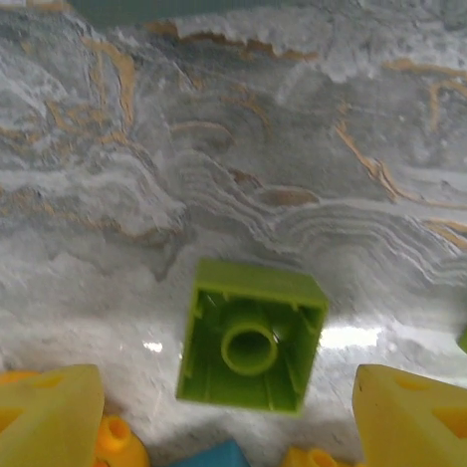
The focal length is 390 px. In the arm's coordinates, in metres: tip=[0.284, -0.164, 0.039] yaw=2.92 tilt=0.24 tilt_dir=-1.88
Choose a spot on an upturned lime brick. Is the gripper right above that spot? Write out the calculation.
Upturned lime brick: pixel (249, 337)
Spot straight below the gripper: (227, 377)
Error right in the image ≈ 0.006 m
Error up in the image ≈ 0.009 m
Image right, in the arm's axes = (cos(yaw), sin(yaw)) = (cos(2.92), sin(2.92)) = (-0.976, 0.220)
Image up, in the arm's axes = (-sin(yaw), cos(yaw)) = (-0.220, -0.976)
Move = error right × image right + error up × image up = 0.006 × (-0.976, 0.220) + 0.009 × (-0.220, -0.976) = (-0.008, -0.007) m
Goal = tip + move = (0.284, -0.164) + (-0.008, -0.007) = (0.276, -0.171) m
Length of the move = √((-0.008)² + (-0.007)²) = 0.011 m
Lined up (within 0.02 m)? 0.011 < 0.02, so yes
